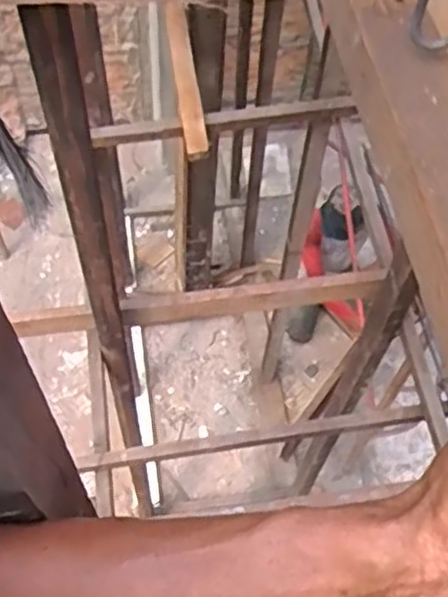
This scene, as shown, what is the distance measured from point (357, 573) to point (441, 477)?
0.058m

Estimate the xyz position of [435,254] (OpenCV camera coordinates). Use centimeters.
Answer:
(15.3, -3.1, 52.3)

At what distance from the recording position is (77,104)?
3.244 feet

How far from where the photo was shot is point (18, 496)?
1.050 feet

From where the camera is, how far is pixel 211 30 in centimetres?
224.6

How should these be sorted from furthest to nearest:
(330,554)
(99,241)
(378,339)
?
1. (378,339)
2. (99,241)
3. (330,554)

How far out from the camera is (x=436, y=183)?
1.757 feet

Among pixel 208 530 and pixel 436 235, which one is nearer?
pixel 208 530

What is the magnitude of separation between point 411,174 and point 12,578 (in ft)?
1.295

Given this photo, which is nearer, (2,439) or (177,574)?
(2,439)

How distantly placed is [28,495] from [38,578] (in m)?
0.041

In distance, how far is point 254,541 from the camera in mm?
327

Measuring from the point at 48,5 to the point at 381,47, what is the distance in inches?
15.97

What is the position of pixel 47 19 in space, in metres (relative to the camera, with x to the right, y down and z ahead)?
(-0.206, -0.322, 0.848)

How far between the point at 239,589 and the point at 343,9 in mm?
523

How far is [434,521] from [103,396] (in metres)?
1.356

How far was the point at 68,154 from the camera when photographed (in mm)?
1045

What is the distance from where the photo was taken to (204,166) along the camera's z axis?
2703 mm

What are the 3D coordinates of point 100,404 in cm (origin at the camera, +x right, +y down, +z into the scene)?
(-27.9, 24.1, 158.9)

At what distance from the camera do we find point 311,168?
2231 mm

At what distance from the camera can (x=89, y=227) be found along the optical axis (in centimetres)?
119.9

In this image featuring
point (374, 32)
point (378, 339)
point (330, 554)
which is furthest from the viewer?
point (378, 339)

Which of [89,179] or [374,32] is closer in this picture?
[374,32]
